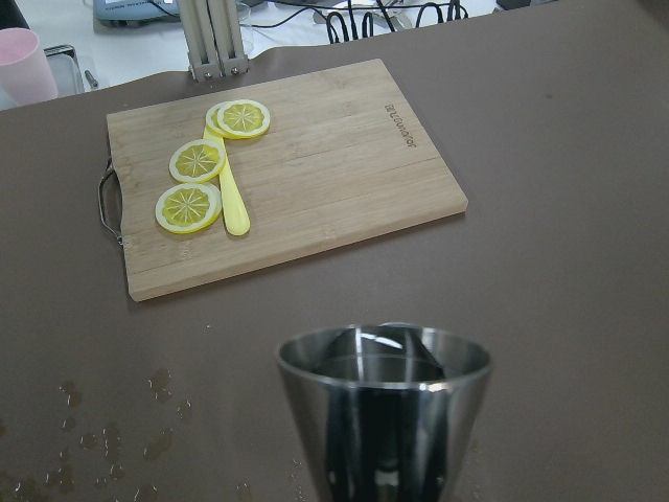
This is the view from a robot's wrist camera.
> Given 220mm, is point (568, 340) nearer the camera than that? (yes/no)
No
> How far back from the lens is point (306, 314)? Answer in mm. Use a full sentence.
Relative to the camera, point (306, 314) sits at a depth of 430mm.
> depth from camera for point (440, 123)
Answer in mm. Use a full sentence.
Relative to the camera, point (440, 123) sits at a depth of 560mm.
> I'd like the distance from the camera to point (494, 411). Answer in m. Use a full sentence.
Looking through the camera, point (494, 411) is about 0.386m away.
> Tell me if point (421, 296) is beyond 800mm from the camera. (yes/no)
No
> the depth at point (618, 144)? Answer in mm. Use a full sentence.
The distance from the camera to point (618, 144) is 545mm.
